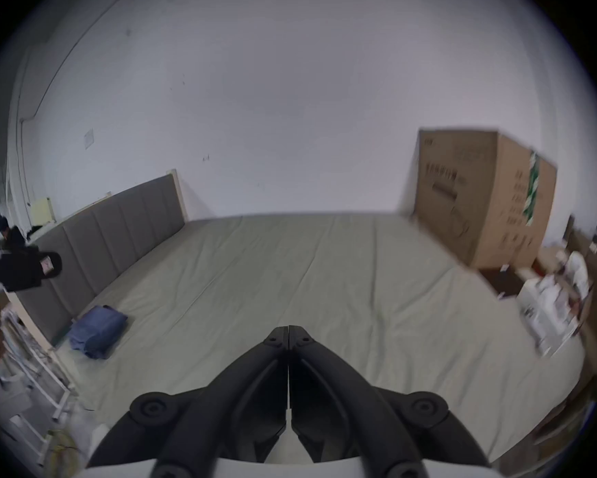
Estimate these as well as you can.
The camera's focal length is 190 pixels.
When you look at this picture and think about how far things are from the camera, which would you say is nearer, the spot at pixel 119,243 or the spot at pixel 302,175?
spot at pixel 119,243
If you stretched a string from the spot at pixel 348,202 straight to the spot at pixel 119,243, how long would it be, in millimeters?
1238
Which is more close to camera, the spot at pixel 368,144 or the spot at pixel 348,202?
spot at pixel 368,144
If I'm looking through this camera, how far away is the spot at pixel 142,230, in millimeters?
809
Calculate the distance from the spot at pixel 288,158 to the spot at pixel 142,230. In millimeters, please.
889
Is the spot at pixel 288,158 more than 2000 mm from where the picture was taken?
no
The spot at pixel 360,143 is how far from the camera, in millimeters?
944
